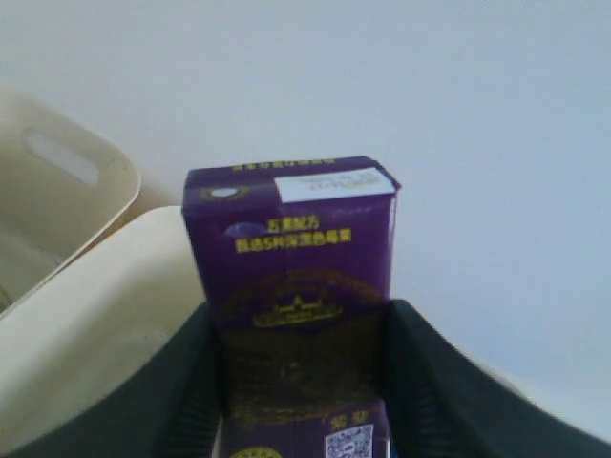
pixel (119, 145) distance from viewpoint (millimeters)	408
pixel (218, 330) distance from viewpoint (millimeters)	103
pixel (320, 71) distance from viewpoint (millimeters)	324
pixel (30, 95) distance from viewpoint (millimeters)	413
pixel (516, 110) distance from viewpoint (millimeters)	296
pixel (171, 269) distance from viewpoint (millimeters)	406
